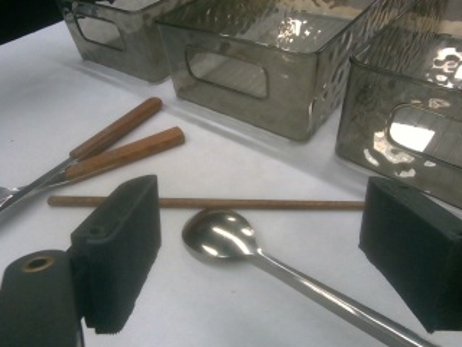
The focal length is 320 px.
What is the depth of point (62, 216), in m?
0.228
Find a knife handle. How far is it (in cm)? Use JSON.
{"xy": [98, 142], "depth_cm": 26.6}
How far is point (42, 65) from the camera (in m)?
0.407
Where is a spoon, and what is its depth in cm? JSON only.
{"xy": [218, 233], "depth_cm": 20.4}
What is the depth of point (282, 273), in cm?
18.2
